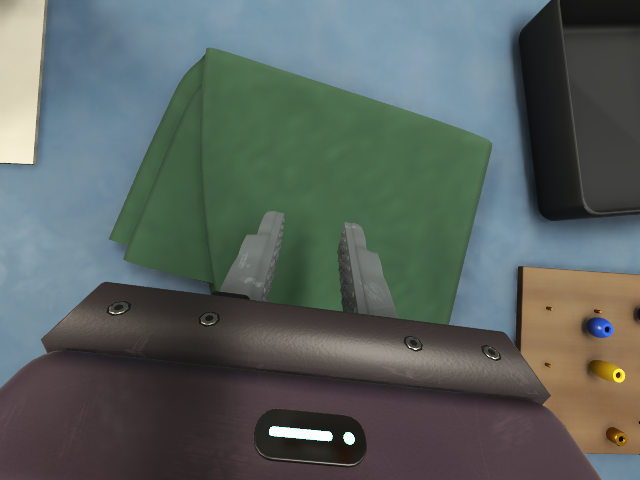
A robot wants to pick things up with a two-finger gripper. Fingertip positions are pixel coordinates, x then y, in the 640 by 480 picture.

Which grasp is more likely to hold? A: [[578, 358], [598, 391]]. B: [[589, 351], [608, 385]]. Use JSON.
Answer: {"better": "B", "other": "slips"}

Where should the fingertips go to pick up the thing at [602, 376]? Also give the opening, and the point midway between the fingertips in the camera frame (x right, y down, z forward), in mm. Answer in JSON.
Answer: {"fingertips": [[594, 387], [604, 349]], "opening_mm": 39, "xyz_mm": [275, 126, 282]}

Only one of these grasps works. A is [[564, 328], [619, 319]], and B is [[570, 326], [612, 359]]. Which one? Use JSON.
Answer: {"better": "A", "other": "slips"}

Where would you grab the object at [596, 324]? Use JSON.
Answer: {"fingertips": [[589, 346], [595, 305]]}

